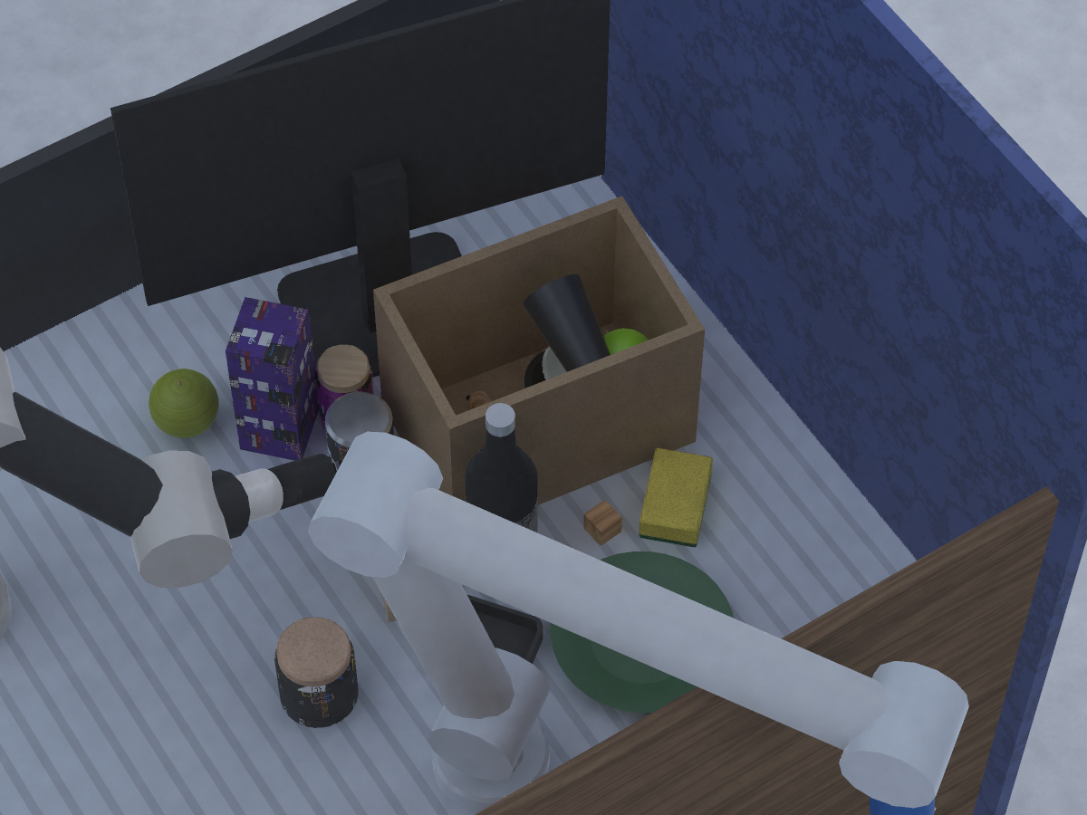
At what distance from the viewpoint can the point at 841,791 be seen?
3192mm

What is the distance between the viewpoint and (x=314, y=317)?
3444mm

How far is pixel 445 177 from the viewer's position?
3.29m

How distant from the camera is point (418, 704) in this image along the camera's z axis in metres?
3.17

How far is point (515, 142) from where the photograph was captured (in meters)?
3.29

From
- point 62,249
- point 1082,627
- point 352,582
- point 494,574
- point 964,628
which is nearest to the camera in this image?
point 494,574

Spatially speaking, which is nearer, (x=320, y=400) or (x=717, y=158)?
(x=320, y=400)

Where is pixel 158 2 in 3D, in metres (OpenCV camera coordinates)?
(-0.637, -0.672, 4.922)

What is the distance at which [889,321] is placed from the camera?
3.33 meters

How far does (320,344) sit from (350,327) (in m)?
0.04

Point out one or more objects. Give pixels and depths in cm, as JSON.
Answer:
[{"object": "box", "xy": [273, 378], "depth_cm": 321.5}, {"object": "cup", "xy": [567, 321], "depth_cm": 321.8}]

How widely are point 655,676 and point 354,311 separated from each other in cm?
58.6

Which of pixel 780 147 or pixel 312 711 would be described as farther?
pixel 780 147

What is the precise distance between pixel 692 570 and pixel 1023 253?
20.86 inches

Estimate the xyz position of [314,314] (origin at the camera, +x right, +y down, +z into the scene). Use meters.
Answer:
(-0.265, -0.108, 3.446)

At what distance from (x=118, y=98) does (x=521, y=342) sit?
1.62 meters

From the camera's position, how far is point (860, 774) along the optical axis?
9.053 ft

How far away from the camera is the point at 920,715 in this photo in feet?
8.97
